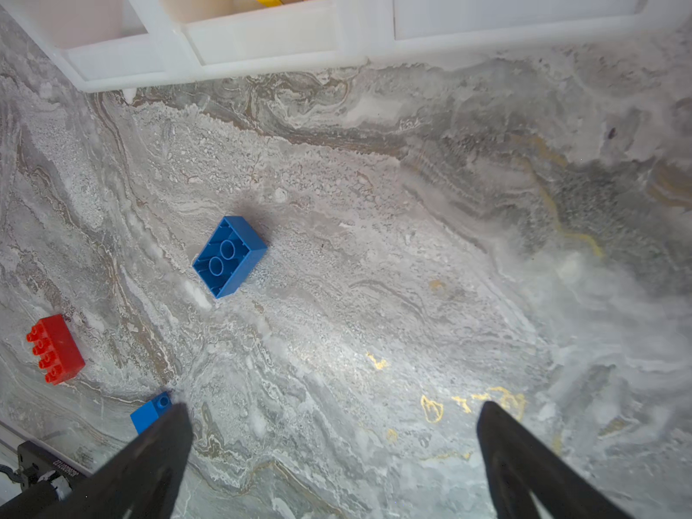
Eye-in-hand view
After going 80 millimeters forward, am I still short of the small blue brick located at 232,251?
Yes
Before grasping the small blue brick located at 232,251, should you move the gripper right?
No
